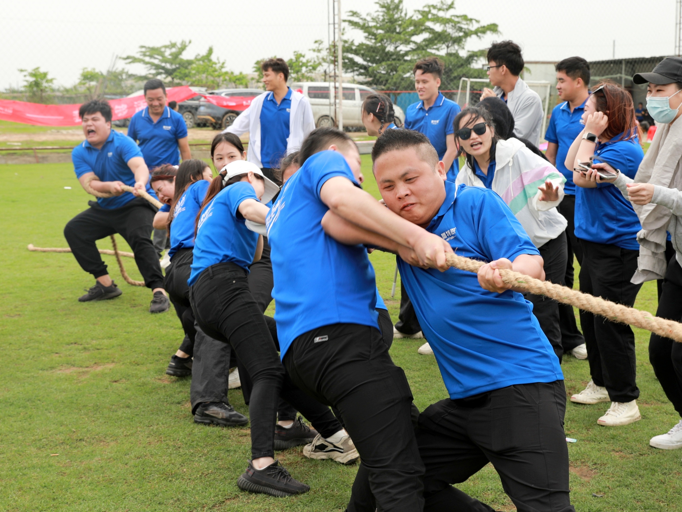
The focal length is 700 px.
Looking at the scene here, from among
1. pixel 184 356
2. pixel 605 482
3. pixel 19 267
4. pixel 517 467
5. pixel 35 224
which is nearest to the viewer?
pixel 517 467

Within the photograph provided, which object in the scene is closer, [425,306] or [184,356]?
[425,306]

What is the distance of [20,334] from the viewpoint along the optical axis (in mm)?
6063

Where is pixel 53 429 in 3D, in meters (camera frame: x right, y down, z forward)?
(-1.65, 1.00, 4.12)

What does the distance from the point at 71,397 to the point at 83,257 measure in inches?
111

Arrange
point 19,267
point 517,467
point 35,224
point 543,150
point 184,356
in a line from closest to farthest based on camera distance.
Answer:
1. point 517,467
2. point 184,356
3. point 543,150
4. point 19,267
5. point 35,224

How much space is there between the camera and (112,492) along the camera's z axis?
3330 mm

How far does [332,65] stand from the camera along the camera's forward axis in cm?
1226

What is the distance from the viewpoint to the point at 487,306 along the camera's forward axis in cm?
222

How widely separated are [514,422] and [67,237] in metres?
6.02

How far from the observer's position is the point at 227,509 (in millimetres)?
3161

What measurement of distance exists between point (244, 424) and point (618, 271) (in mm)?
2356

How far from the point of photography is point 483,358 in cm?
220

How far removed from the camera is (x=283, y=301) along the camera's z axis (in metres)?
2.52

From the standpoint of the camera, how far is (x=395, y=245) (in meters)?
2.29

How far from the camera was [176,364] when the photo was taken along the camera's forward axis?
4.99 metres

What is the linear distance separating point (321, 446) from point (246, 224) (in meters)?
1.25

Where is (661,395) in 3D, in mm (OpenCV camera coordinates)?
(2030, 880, 4334)

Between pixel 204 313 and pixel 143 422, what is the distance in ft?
3.29

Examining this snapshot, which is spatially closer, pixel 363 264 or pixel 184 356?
pixel 363 264

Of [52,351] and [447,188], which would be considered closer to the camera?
[447,188]

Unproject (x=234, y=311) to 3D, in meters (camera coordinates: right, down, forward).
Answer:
(-0.54, 0.28, 3.56)

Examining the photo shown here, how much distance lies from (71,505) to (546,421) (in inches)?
87.6
